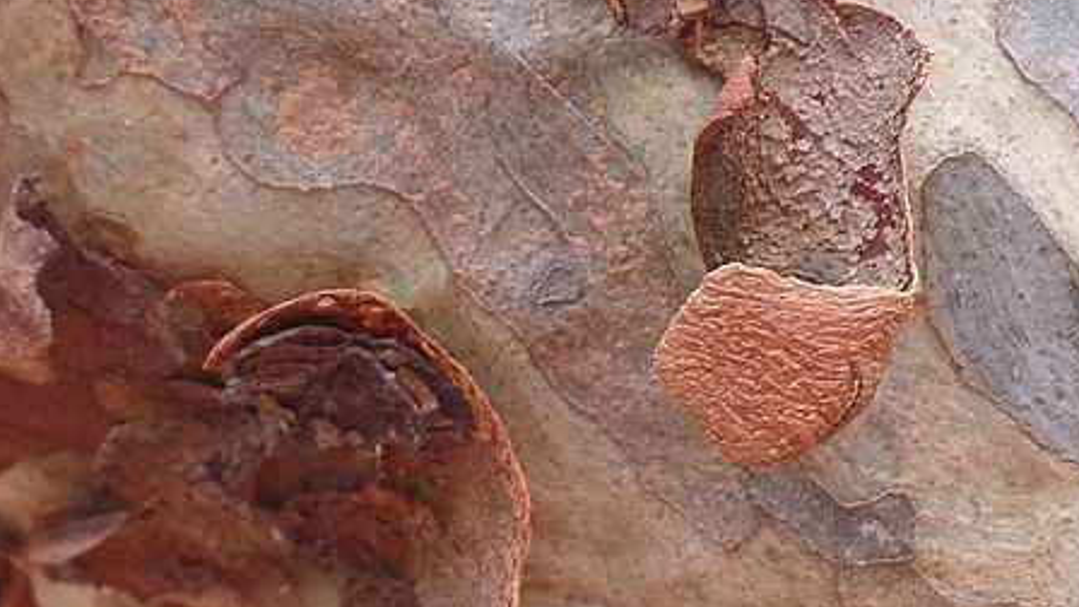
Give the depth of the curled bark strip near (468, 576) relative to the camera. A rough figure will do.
237mm
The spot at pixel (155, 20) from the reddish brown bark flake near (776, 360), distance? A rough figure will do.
69mm
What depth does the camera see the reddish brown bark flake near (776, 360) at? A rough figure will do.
213mm
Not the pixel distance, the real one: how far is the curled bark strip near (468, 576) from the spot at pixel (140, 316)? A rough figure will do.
42mm
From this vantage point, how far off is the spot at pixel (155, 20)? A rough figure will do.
231mm
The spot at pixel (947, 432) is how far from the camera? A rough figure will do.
231mm
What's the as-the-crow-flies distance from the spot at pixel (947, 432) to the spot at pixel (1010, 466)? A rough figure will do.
7mm
